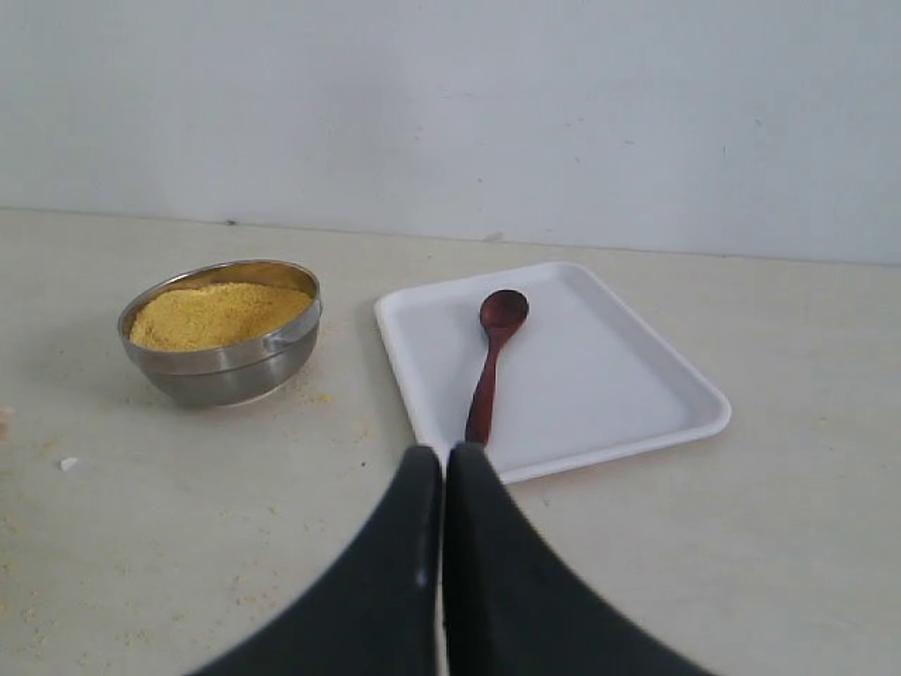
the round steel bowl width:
0.13m
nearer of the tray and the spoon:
the tray
